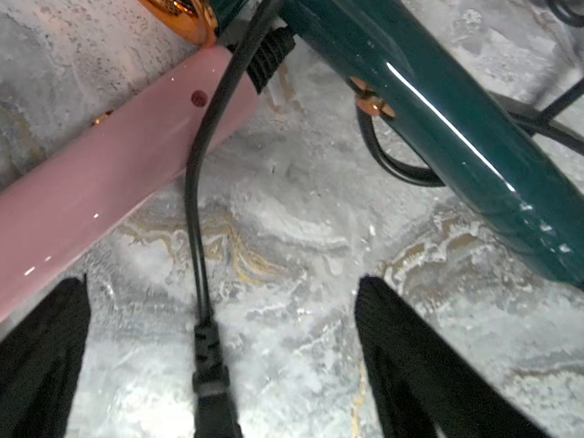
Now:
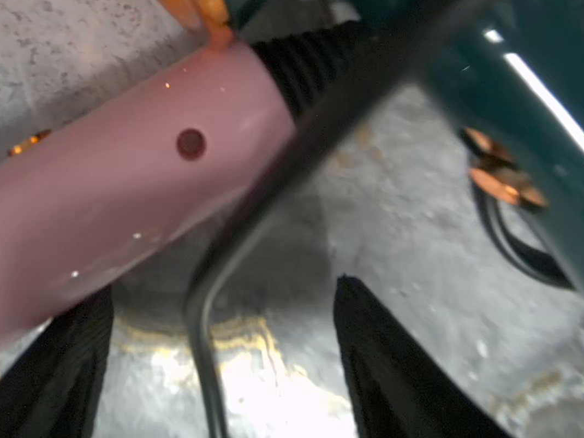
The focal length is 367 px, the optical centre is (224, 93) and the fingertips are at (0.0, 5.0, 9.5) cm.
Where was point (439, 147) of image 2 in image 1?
[336, 100]
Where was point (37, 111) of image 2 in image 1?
[81, 82]
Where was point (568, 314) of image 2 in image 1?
[425, 205]
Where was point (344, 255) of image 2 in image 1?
[280, 171]
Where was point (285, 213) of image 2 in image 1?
[241, 143]
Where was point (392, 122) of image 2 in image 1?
[306, 85]
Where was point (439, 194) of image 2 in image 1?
[338, 130]
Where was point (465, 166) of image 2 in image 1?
[353, 112]
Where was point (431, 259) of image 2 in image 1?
[336, 171]
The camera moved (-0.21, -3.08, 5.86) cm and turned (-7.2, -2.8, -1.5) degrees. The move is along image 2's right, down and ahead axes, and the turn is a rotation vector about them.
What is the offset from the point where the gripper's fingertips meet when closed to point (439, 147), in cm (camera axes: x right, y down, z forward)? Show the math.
Match in image 1: (336, 100)
Lens distortion: small
Corrected for the turn = (336, 100) rotated by (7.2, 2.8, 1.5) degrees = (357, 57)
Shift in y = 57 - 147 = -90 px
Pixels from centre = 57 - 93 = -36 px
Depth = (focal length * move down - pixels from centre * move ahead) / shift = (367 * (-3.08) - (-36) * 5.86) / (-90) = (-1130.36 - (-210.96)) / (-90) = -919.4 / (-90) = 10.2 cm
Right of the camera = (x - centre x) * depth / focal length = (439 - 224) * 10.2 / 367 = 6.0 cm
Down from the camera = (y - centre y) * depth / focal length = (147 - 93) * 10.2 / 367 = 1.5 cm
From the fingertips = (right, down, depth) - fingertips = (6.0, 1.5, 10.2) - (0.0, 5.0, 9.5) = (6.0, -3.5, 0.7) cm
Would closing now pinch that exact spot? no
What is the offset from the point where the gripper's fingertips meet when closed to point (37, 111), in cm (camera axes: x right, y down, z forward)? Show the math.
Match in image 1: (81, 82)
Lens distortion: small
Corrected for the turn = (81, 82) rotated by (7.2, 2.8, 1.5) degrees = (101, 33)
Shift in y = 33 - 111 = -78 px
Pixels from centre = 33 - 93 = -60 px
Depth = (focal length * move down - pixels from centre * move ahead) / shift = (367 * (-3.08) - (-60) * 5.86) / (-78) = (-1130.36 - (-351.6)) / (-78) = -778.76 / (-78) = 10.0 cm
Right of the camera = (x - centre x) * depth / focal length = (37 - 224) * 10.0 / 367 = -5.1 cm
Down from the camera = (y - centre y) * depth / focal length = (111 - 93) * 10.0 / 367 = 0.5 cm
From the fingertips = (right, down, depth) - fingertips = (-5.1, 0.5, 10.0) - (0.0, 5.0, 9.5) = (-5.1, -4.5, 0.5) cm
Would closing now pinch that exact spot? no
